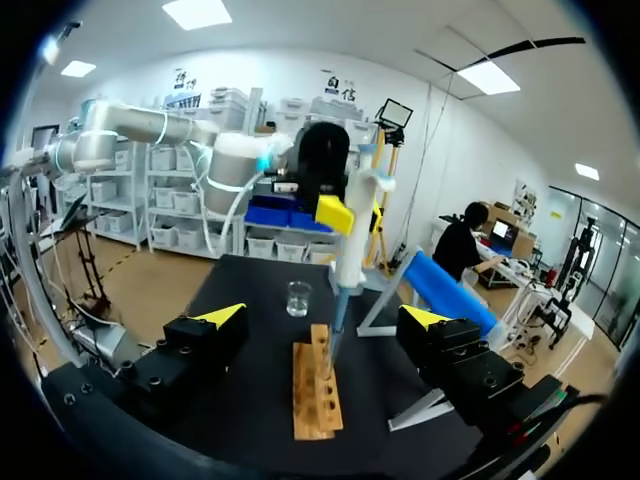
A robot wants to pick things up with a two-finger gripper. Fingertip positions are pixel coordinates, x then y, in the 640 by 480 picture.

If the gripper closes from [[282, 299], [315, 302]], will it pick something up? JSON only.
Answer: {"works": true}

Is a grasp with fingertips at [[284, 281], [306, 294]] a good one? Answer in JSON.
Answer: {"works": false, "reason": "finger_hits_object"}

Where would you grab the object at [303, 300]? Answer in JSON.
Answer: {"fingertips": [[283, 295], [313, 299]]}

